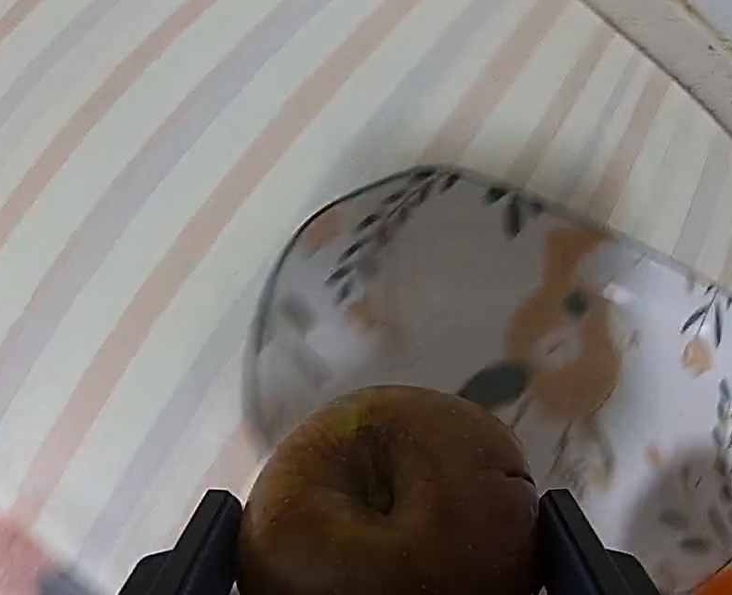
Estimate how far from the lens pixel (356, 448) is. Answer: 4.2 inches
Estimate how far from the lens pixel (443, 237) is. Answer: 9.2 inches
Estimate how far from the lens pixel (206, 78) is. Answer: 9.4 inches
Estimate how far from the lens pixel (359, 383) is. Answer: 8.7 inches
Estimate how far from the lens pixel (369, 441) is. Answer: 4.3 inches
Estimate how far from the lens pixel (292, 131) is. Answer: 9.6 inches
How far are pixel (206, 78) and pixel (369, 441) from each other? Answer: 7.7 inches
